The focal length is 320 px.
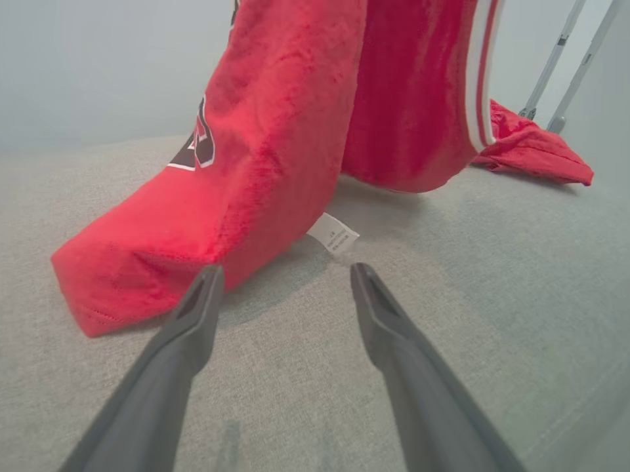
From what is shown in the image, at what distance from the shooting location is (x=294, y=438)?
6.32 inches

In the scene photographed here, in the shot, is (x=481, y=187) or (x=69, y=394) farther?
(x=481, y=187)

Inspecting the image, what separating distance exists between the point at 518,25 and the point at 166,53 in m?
0.991

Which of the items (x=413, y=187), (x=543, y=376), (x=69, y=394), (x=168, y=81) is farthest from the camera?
(x=168, y=81)

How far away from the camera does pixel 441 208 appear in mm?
329

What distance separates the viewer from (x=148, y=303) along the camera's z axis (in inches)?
6.87

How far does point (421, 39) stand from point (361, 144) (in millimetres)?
90

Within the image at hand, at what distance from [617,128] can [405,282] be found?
1.192 meters

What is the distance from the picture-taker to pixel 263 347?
0.186 m

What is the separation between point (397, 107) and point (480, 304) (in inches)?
6.20

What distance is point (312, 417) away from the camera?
0.169 m

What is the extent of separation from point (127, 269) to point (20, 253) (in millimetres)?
111

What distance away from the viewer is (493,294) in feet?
0.835

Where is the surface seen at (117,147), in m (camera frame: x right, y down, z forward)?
(-0.226, -0.101, 0.352)

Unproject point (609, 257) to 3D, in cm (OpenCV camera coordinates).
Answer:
(28.4, 2.1, 32.4)

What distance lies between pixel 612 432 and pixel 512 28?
1.114m

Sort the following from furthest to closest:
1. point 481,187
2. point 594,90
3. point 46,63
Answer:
point 594,90
point 46,63
point 481,187

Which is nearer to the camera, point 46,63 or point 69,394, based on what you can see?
point 69,394

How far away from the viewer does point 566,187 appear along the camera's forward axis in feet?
1.364

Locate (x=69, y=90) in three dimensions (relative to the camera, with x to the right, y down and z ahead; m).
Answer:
(-0.423, -0.251, 0.515)

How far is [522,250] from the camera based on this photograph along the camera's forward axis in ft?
0.986

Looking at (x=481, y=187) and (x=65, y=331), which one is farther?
(x=481, y=187)

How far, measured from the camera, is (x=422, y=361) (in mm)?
70
